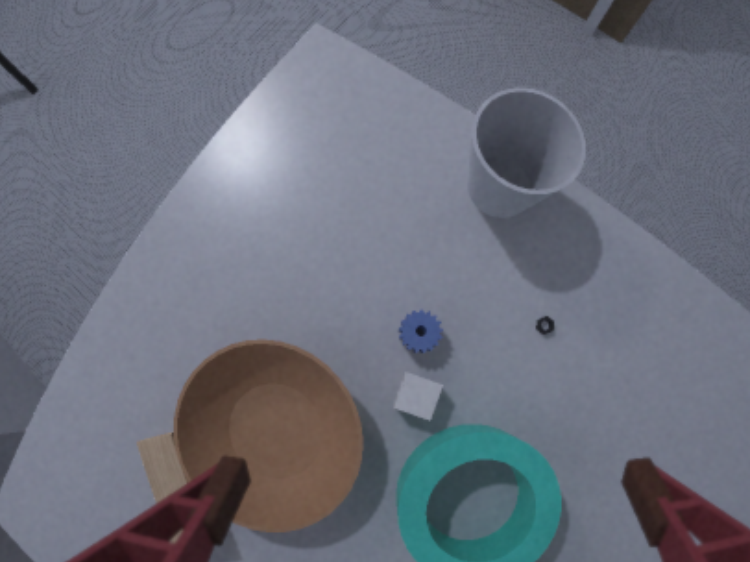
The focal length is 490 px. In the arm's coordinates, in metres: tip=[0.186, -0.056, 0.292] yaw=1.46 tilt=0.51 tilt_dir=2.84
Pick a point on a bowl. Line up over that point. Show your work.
Bowl: at (272, 429)
Going straight down, the gripper lands at: (401, 403)
Error right in the image ≈ -0.096 m
Error up in the image ≈ -0.025 m
Image right, in the arm's axes = (cos(yaw), sin(yaw)) = (cos(1.46), sin(1.46)) = (0.111, 0.994)
Image up, in the arm's axes = (-sin(yaw), cos(yaw)) = (-0.994, 0.111)
Move = error right × image right + error up × image up = -0.096 × (0.111, 0.994) + (-0.025) × (-0.994, 0.111) = (0.014, -0.098) m
Target = tip + move = (0.186, -0.056) + (0.014, -0.098) = (0.200, -0.154) m
Length of the move = √(0.014² + (-0.098)²) = 0.099 m
Lined up already (within 0.02 m)? 0.099 ≥ 0.02, so no
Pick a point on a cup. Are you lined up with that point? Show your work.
Cup: at (521, 150)
Going straight down, the gripper lands at: (401, 403)
Error right in the image ≈ 0.095 m
Error up in the image ≈ 0.196 m
Image right, in the arm's axes = (cos(yaw), sin(yaw)) = (cos(1.46), sin(1.46)) = (0.111, 0.994)
Image up, in the arm's axes = (-sin(yaw), cos(yaw)) = (-0.994, 0.111)
Move = error right × image right + error up × image up = 0.095 × (0.111, 0.994) + 0.196 × (-0.994, 0.111) = (-0.184, 0.116) m
Target = tip + move = (0.186, -0.056) + (-0.184, 0.116) = (0.002, 0.060) m
Length of the move = √((-0.184)² + 0.116²) = 0.218 m
Lined up (within 0.02 m)? 0.218 ≥ 0.02, so no
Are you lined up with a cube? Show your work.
Cube: at (418, 396)
Going straight down, the gripper lands at: (401, 403)
Error right in the image ≈ 0.012 m
Error up in the image ≈ 0.005 m
Image right, in the arm's axes = (cos(yaw), sin(yaw)) = (cos(1.46), sin(1.46)) = (0.111, 0.994)
Image up, in the arm's axes = (-sin(yaw), cos(yaw)) = (-0.994, 0.111)
Move = error right × image right + error up × image up = 0.012 × (0.111, 0.994) + 0.005 × (-0.994, 0.111) = (-0.004, 0.012) m
Target = tip + move = (0.186, -0.056) + (-0.004, 0.012) = (0.182, -0.044) m
Length of the move = √((-0.004)² + 0.012²) = 0.013 m
Lined up (within 0.02 m)? 0.013 < 0.02, so yes
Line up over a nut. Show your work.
Nut: at (549, 322)
Going straight down, the gripper lands at: (401, 403)
Error right in the image ≈ 0.117 m
Error up in the image ≈ 0.059 m
Image right, in the arm's axes = (cos(yaw), sin(yaw)) = (cos(1.46), sin(1.46)) = (0.111, 0.994)
Image up, in the arm's axes = (-sin(yaw), cos(yaw)) = (-0.994, 0.111)
Move = error right × image right + error up × image up = 0.117 × (0.111, 0.994) + 0.059 × (-0.994, 0.111) = (-0.046, 0.123) m
Target = tip + move = (0.186, -0.056) + (-0.046, 0.123) = (0.140, 0.067) m
Length of the move = √((-0.046)² + 0.123²) = 0.131 m
Lined up already (within 0.02 m)? 0.131 ≥ 0.02, so no
